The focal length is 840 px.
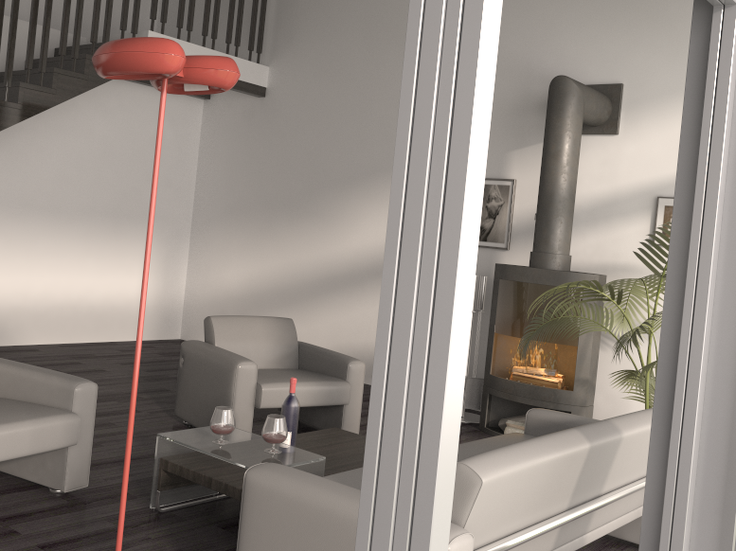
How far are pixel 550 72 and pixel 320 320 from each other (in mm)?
3173

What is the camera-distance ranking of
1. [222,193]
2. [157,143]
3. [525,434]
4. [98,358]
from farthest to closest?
[222,193] → [98,358] → [525,434] → [157,143]

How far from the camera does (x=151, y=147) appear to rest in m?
8.84

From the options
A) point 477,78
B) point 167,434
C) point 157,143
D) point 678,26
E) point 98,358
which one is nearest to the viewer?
point 477,78

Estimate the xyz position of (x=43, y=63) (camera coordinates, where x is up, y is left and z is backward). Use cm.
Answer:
(172, 264, -679)

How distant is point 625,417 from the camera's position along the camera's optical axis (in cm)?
340

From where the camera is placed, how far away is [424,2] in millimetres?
1402

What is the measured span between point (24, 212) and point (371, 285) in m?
3.31

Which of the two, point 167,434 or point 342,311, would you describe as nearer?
point 167,434

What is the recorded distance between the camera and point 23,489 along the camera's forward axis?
3.99 meters

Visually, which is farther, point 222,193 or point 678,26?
point 222,193

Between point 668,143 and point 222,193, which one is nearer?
point 668,143

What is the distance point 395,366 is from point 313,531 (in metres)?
1.37

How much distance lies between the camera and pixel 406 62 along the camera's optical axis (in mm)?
1415

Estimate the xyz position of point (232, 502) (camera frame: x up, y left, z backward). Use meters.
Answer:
(-1.09, 0.65, -4.10)

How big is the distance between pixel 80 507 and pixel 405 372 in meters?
2.91

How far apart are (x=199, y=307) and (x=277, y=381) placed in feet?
14.2

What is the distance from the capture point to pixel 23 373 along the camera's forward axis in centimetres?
406

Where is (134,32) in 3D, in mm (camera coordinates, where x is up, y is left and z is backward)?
(2159, 2079, -7400)

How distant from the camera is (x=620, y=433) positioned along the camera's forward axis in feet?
10.5

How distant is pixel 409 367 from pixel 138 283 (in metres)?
7.92

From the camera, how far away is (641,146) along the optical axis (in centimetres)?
614

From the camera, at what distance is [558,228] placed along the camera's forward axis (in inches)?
231
